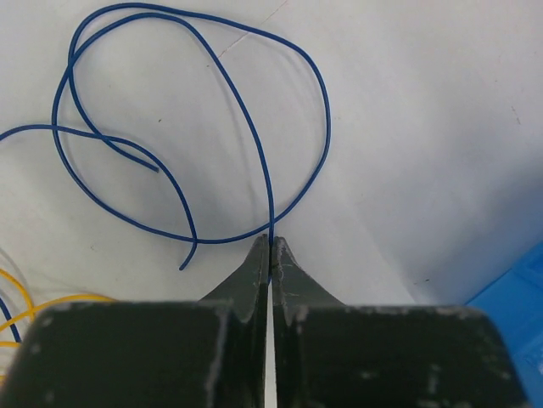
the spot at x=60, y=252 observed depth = 0.146 metres
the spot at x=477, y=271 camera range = 0.163 metres
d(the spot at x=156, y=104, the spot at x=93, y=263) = 0.076 metres
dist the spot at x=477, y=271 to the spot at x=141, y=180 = 0.165 metres
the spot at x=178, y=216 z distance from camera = 0.148 metres
